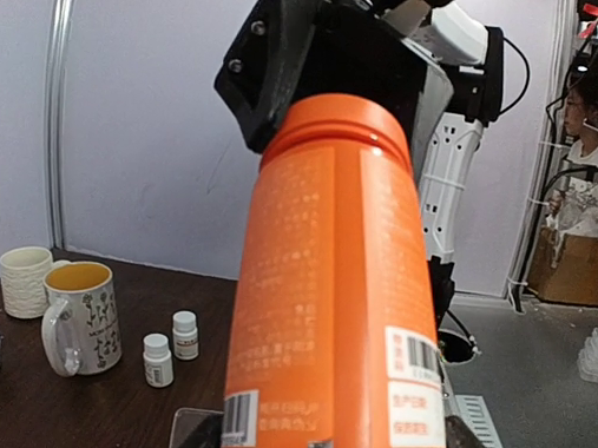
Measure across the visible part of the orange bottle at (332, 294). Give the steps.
Actual size: about 4.6 cm
Opposite edges: (237, 294), (431, 294)
Size in the image = 431 - 237 = 194 px
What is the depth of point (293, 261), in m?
0.087
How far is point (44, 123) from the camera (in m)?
0.696
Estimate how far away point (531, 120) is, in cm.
66.9
